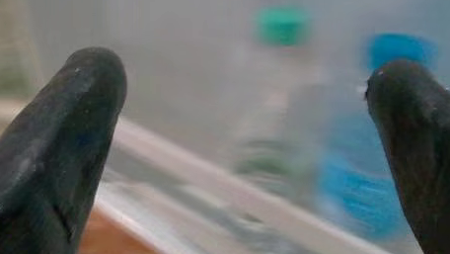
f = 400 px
**Question:** Grasp planning: width of the cap at (281, 26)? I need it in cm.
**Answer:** 3.2

**Question:** Depth estimate for the cap at (281, 26), please. I need it in cm.
**Answer:** 24.3

